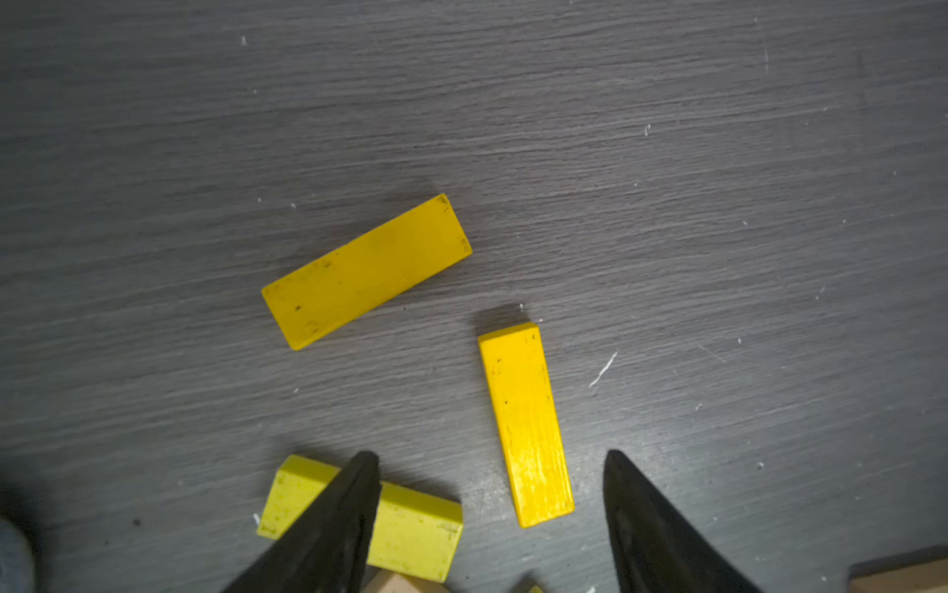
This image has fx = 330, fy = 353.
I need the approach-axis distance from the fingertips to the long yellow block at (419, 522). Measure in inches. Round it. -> 1 in
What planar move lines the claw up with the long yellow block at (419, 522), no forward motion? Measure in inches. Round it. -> Left by 1 in and down by 3 in
